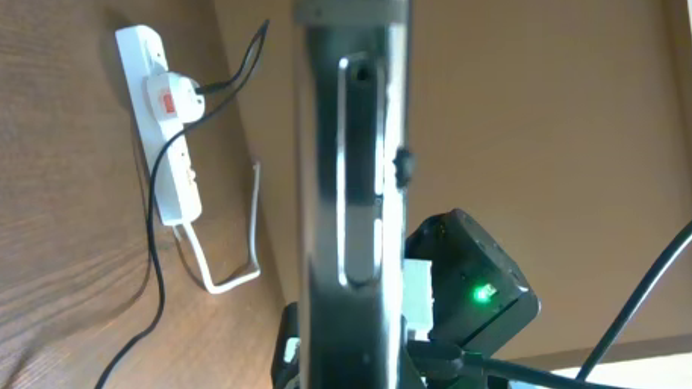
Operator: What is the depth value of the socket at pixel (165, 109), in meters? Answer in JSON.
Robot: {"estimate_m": 0.49}
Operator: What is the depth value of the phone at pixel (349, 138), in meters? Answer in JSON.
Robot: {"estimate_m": 0.06}
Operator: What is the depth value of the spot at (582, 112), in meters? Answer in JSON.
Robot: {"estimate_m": 0.82}
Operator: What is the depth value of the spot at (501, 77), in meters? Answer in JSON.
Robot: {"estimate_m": 0.82}
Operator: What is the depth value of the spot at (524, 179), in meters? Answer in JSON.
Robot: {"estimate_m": 0.84}
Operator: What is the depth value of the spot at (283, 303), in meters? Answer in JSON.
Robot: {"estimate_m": 0.93}
